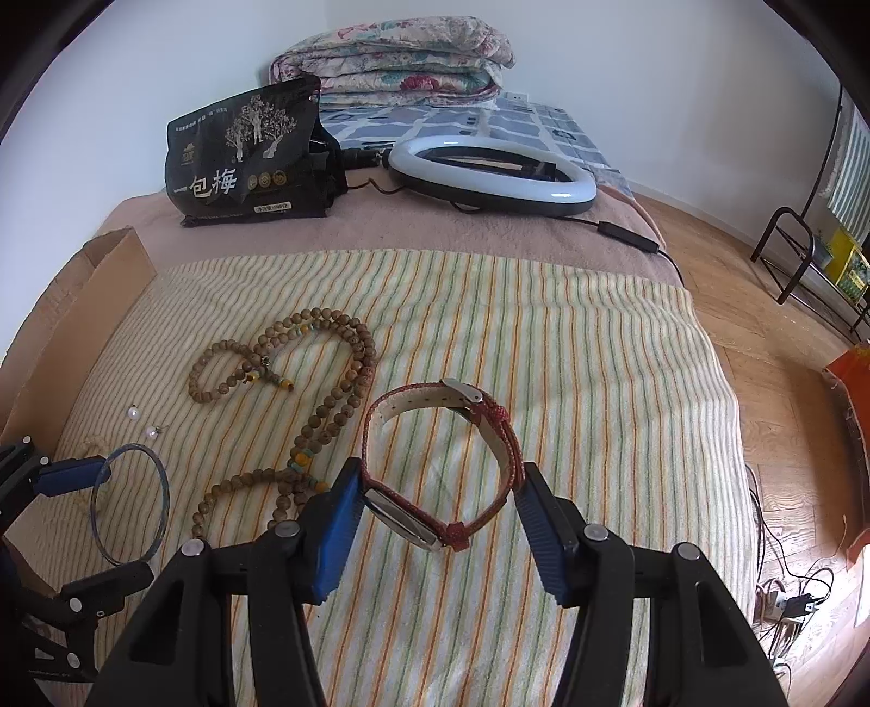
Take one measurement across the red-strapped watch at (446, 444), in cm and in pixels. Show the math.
Real size: about 5.9 cm
Opposite edges: (381, 520), (489, 396)
Size in pixels = sqrt((489 - 381)^2 + (520 - 396)^2) = 164 px
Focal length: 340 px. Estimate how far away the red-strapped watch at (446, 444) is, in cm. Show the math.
Depth = focal length * real size / size in pixels = 340 * 5.9 / 164 = 12.2 cm
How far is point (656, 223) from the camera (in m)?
1.04
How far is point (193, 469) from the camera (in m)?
0.15
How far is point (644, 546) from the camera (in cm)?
12.9
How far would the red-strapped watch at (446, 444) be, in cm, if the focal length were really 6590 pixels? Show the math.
Depth = focal length * real size / size in pixels = 6590 * 5.9 / 164 = 237.1 cm
